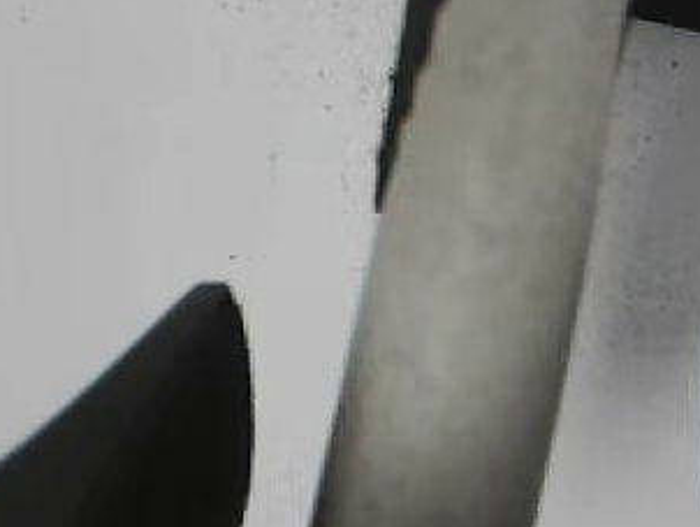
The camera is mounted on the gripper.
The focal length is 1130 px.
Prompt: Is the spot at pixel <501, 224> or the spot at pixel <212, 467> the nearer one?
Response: the spot at pixel <501, 224>

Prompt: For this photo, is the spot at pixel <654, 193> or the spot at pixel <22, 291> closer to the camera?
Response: the spot at pixel <654, 193>

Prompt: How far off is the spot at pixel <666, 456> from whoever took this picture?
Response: 0.253 m

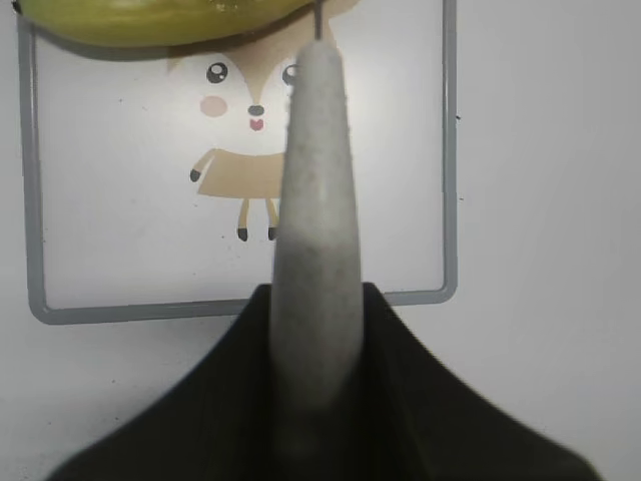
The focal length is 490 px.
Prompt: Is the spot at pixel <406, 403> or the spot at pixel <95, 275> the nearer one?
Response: the spot at pixel <406, 403>

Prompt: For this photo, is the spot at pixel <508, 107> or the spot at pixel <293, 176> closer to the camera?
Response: the spot at pixel <293, 176>

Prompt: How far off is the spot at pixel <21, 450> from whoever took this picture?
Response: 0.256 m

